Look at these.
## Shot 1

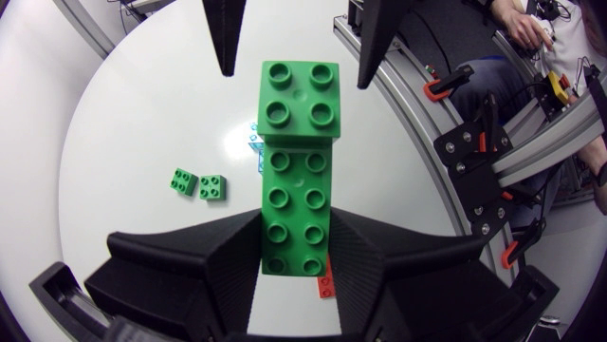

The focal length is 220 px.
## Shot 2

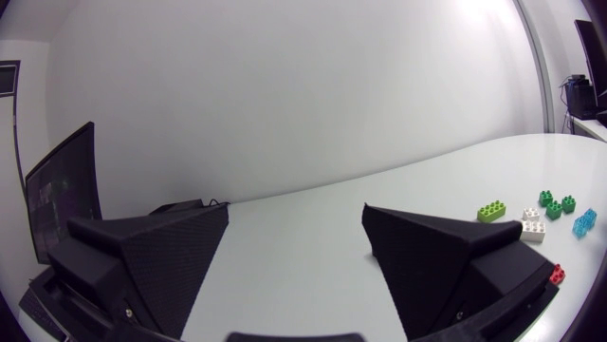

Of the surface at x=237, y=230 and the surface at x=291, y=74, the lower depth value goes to the surface at x=237, y=230.
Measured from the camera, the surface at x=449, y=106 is 694 millimetres away.
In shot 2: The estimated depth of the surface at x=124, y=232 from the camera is 43 millimetres.
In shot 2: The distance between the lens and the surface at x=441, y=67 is 668 millimetres.
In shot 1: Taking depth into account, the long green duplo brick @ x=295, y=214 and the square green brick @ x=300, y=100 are 48 millimetres apart.
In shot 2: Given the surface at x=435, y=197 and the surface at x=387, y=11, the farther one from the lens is the surface at x=387, y=11.
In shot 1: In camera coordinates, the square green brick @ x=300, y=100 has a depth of 87 millimetres.
